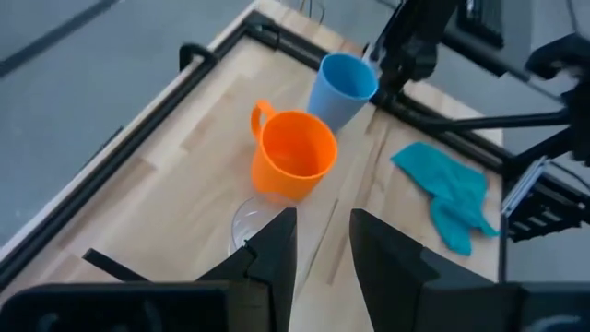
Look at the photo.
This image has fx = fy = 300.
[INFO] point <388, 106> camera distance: 769 mm
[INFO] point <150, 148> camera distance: 550 mm
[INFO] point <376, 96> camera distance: 740 mm
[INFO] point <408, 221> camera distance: 641 mm
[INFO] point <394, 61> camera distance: 663 mm
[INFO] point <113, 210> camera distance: 478 mm
